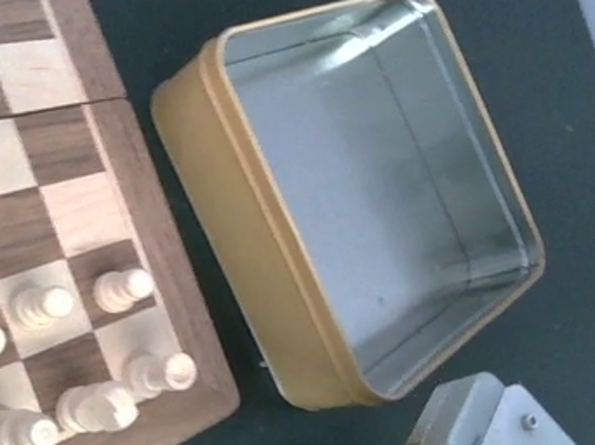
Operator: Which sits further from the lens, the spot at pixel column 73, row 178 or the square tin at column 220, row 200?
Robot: square tin at column 220, row 200
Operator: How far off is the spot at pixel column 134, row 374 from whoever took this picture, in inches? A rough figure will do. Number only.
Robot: 10
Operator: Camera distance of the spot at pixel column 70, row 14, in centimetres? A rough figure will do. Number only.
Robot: 28
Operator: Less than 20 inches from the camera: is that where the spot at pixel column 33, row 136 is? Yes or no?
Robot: Yes.
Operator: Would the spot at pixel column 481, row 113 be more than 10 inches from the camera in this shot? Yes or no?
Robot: Yes.
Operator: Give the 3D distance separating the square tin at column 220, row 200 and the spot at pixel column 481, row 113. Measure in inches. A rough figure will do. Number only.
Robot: 7
